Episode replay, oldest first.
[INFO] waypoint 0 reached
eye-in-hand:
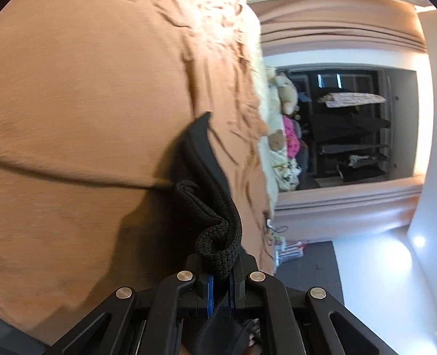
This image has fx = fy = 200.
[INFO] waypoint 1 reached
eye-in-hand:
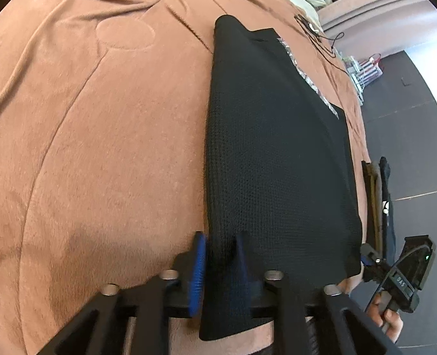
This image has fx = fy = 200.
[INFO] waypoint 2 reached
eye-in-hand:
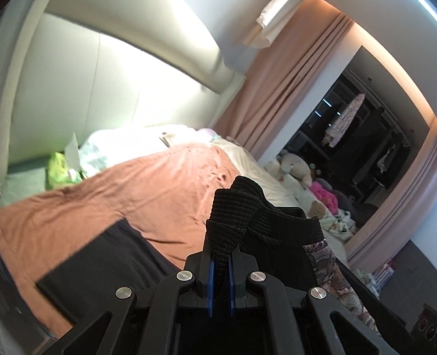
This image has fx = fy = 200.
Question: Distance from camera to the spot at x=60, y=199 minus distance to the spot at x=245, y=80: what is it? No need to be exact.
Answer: -1.20 metres

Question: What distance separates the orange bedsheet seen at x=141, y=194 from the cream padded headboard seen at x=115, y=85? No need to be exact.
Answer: 0.35 metres

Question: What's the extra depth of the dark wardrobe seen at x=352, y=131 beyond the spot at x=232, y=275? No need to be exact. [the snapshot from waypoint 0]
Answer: 1.59 metres

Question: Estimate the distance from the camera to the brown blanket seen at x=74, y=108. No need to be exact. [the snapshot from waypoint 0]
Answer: 0.10 metres

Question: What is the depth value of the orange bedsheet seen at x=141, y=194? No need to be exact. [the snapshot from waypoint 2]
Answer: 0.50 metres

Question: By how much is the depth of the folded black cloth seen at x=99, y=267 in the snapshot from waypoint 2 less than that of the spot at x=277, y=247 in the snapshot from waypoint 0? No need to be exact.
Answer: 1.50 metres

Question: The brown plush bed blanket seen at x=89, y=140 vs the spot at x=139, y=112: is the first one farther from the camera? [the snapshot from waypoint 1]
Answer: no

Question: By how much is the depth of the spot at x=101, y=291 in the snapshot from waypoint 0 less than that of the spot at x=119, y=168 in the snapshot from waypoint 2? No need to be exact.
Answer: 0.39 metres

